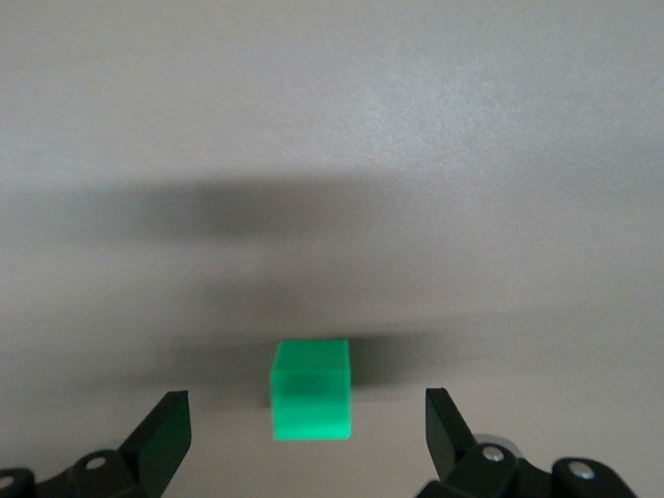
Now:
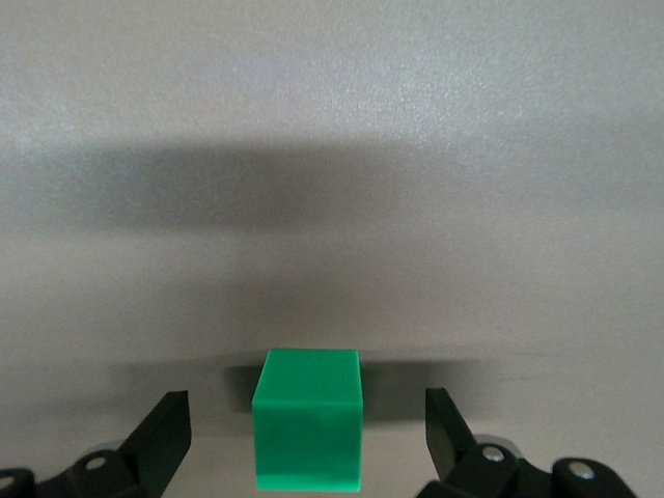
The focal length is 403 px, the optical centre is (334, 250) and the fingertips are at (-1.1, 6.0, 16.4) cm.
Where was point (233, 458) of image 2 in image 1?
[254, 418]
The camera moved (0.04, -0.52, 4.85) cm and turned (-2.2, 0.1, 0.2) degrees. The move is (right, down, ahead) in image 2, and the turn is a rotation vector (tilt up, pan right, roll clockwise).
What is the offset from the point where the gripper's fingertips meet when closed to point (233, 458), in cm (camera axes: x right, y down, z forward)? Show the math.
Match in image 1: (254, 418)
Lens distortion: small
Corrected for the turn = (254, 418) rotated by (2.2, -0.1, -0.2) degrees = (255, 400)
Parallax in y = 400 - 458 = -58 px
Pixels from centre = 400 - 250 = 150 px
Depth = (focal length · move down - pixels from centre · move ahead) / parallax = (403 · (-0.52) - 150 · 4.85) / (-58) = (-209.56 - 727.5) / (-58) = -937.06 / (-58) = 16.2 cm
Right of the camera = (x - centre x) · depth / focal length = (233 - 334) · 16.2 / 403 = -4.1 cm
Down from the camera = (y - centre y) · depth / focal length = (458 - 250) · 16.2 / 403 = 8.4 cm
From the fingertips = (right, down, depth) - fingertips = (-4.1, 8.4, 16.2) - (-1.1, 6.0, 16.4) = (-3.0, 2.4, -0.2) cm
If I closed now, would that point be between the fingertips? no
